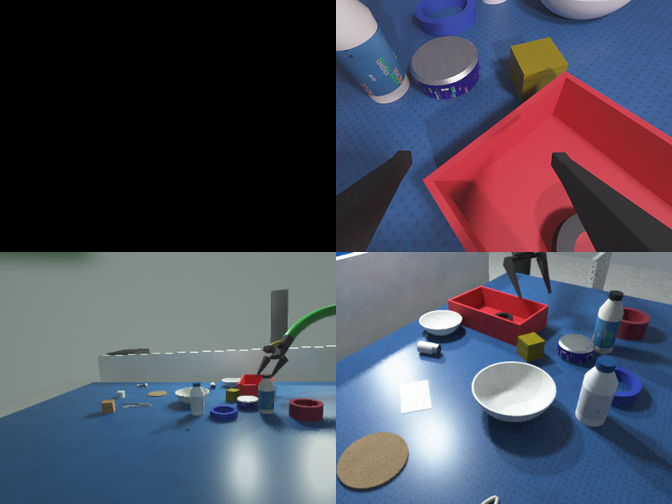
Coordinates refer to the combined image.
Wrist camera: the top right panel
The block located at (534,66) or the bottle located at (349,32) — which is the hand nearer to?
the block
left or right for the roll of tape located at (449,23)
left
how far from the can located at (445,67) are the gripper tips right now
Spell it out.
one hundred fifty-one millimetres
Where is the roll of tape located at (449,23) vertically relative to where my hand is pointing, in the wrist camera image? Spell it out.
up by ninety-six millimetres
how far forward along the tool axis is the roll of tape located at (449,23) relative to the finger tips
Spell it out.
two hundred thirty-two millimetres
